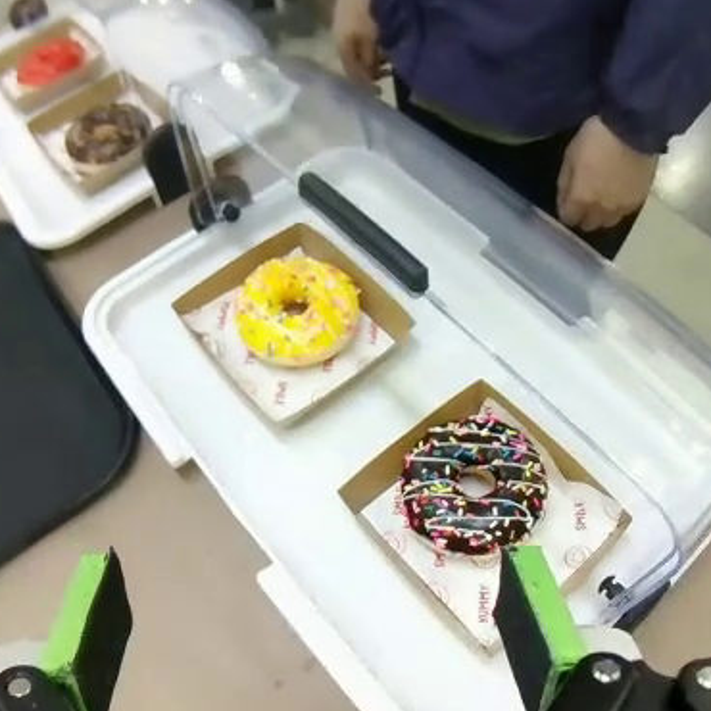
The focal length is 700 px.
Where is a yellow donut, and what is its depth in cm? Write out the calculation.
Location: (298, 310)
Edges: (237, 311), (358, 311)
Apparent span = 358 - 237 = 121 px
Physical span: about 9.0 cm
Distance = focal length * physical span / apparent span = 700 * 9.0 / 121 = 52.1 cm
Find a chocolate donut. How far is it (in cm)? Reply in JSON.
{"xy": [110, 129], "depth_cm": 66.6}
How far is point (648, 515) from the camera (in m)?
0.416
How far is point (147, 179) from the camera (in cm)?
62.6
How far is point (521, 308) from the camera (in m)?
0.365
